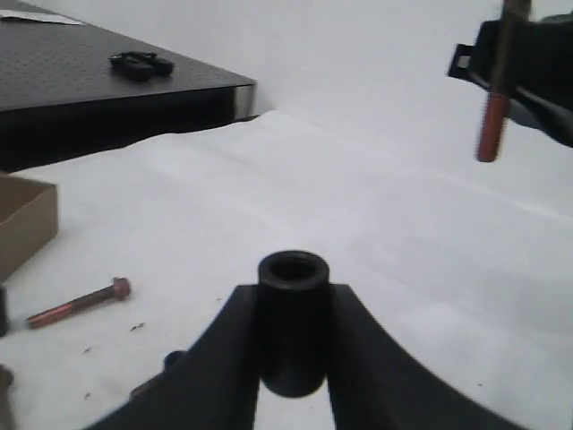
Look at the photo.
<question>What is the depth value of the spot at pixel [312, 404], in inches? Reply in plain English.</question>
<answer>From the viewpoint of this photo, the spot at pixel [312, 404] is 11.9 inches away.</answer>
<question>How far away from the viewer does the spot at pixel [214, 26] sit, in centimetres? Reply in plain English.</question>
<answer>The spot at pixel [214, 26] has a depth from the camera of 95.6 centimetres.</answer>
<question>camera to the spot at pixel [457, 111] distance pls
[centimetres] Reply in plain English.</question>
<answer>The spot at pixel [457, 111] sits 73.2 centimetres from the camera.</answer>
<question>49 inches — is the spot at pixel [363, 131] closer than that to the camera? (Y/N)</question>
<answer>Y</answer>
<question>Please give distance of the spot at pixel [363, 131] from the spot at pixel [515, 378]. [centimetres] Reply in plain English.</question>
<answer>As the crow flies, the spot at pixel [363, 131] to the spot at pixel [515, 378] is 54.9 centimetres.</answer>
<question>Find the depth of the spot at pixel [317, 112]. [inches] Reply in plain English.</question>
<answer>The depth of the spot at pixel [317, 112] is 34.6 inches.</answer>
